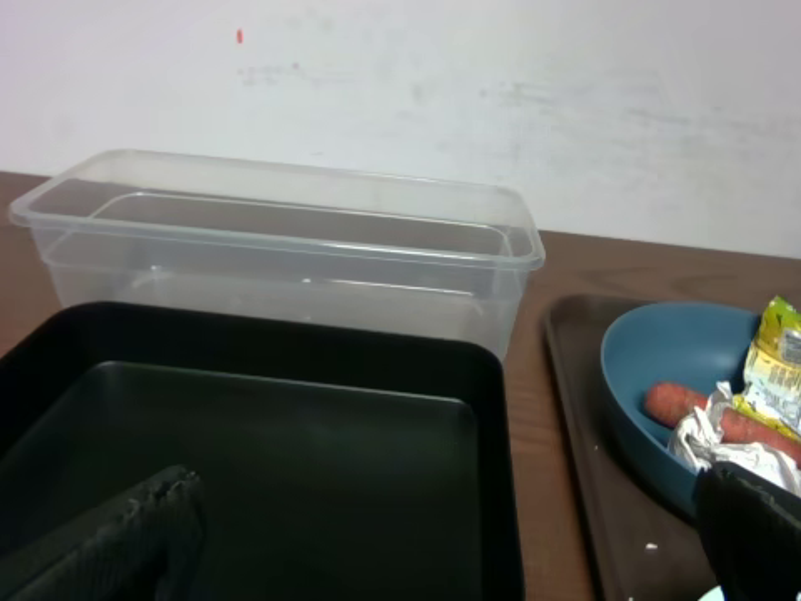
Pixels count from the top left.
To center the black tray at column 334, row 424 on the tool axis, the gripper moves 6.7 centimetres to the left and 13.6 centimetres down.
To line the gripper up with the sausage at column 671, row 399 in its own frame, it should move 14.1 centimetres to the right and 13.2 centimetres down.
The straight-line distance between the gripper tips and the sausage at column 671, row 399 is 28.3 centimetres.
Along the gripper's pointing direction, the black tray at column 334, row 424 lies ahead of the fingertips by 18.7 centimetres.
